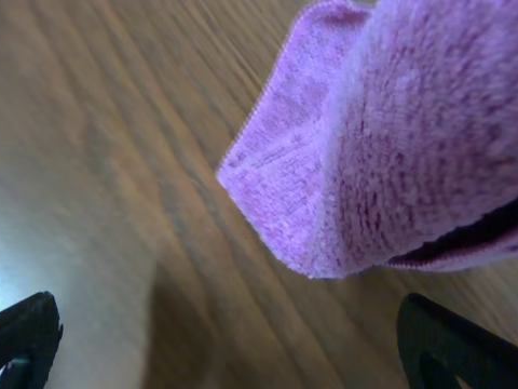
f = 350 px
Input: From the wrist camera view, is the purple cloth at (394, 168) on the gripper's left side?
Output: No.
